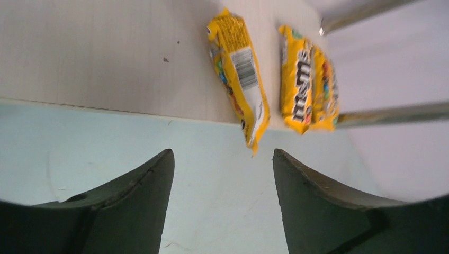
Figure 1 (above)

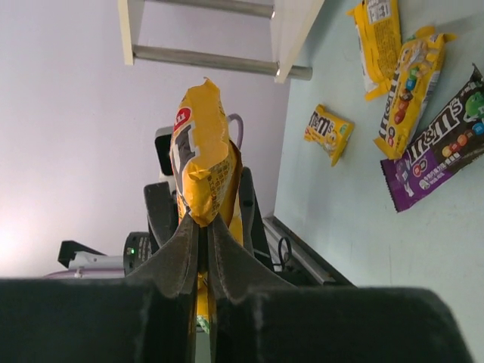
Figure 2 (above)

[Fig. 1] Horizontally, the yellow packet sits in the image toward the right.
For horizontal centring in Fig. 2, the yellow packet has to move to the left.
